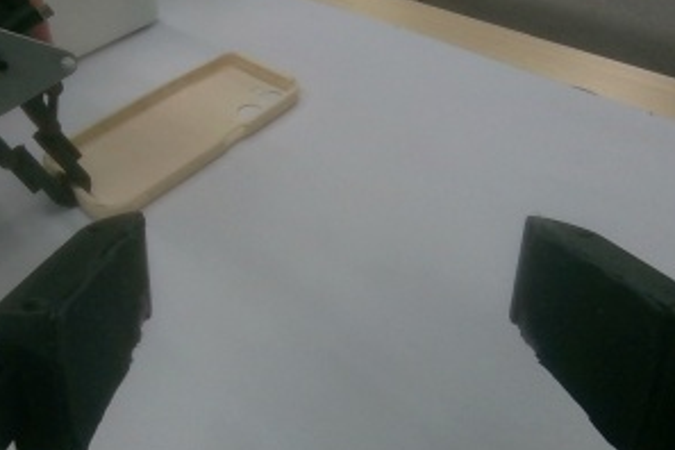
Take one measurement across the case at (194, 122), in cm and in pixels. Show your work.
Real span ≈ 15.6 cm
Opposite edges: (92, 181), (280, 73)
Span in the image = sqrt((280 - 92)^2 + (181 - 73)^2) = 217 px
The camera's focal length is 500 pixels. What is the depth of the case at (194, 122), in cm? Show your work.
Depth = focal length * real span / span in the image = 500 * 15.6 / 217 = 35.9 cm
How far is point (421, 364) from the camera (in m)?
0.22
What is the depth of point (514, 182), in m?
0.29
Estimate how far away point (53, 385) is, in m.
0.07
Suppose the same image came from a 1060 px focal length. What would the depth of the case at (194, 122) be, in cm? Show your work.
Depth = focal length * real span / span in the image = 1060 * 15.6 / 217 = 76.2 cm
